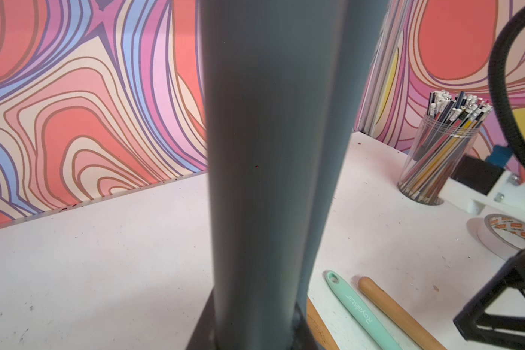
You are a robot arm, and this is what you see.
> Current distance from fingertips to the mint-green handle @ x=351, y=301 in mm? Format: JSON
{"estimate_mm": 278}
